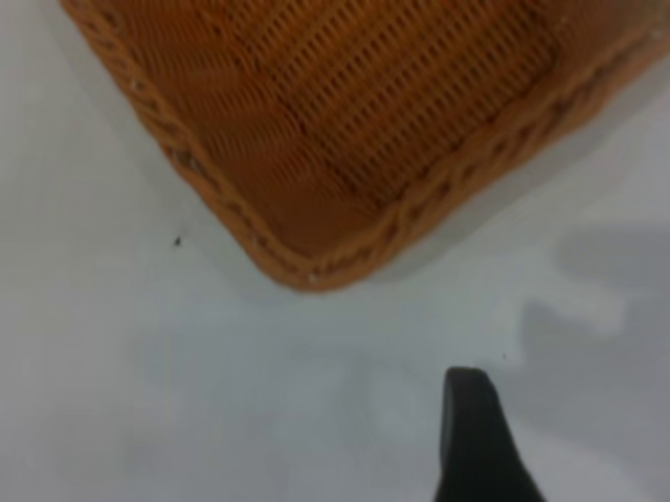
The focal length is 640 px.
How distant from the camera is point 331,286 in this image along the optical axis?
24.5 cm

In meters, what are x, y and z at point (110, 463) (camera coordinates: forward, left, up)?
(0.374, 0.128, -0.121)

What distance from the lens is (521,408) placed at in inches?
12.19

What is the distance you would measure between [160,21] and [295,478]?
0.809 ft

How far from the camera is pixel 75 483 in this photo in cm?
38.0

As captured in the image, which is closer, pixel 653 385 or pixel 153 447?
pixel 653 385

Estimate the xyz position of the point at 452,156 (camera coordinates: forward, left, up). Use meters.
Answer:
(0.323, -0.062, 0.051)

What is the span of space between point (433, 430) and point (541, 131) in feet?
0.536

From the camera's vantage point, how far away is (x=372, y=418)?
1.084 ft

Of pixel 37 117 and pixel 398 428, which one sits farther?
pixel 37 117

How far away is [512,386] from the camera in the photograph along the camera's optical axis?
0.311 metres

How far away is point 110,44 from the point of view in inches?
11.47

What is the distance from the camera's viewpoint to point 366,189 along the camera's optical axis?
0.338m

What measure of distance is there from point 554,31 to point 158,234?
0.238 m

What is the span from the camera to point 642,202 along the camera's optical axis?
0.301m

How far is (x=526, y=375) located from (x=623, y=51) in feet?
0.513

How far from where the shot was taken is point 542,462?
1.001ft

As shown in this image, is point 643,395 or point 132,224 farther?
point 132,224

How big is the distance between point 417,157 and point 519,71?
0.212 ft

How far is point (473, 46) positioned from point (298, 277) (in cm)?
16.2

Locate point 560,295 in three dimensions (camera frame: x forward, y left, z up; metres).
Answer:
(0.308, -0.111, -0.019)

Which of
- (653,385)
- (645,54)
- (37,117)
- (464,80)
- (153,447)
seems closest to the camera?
(645,54)

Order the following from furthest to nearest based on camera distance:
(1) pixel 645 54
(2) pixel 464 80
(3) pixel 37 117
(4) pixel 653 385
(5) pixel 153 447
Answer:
(3) pixel 37 117, (5) pixel 153 447, (2) pixel 464 80, (4) pixel 653 385, (1) pixel 645 54
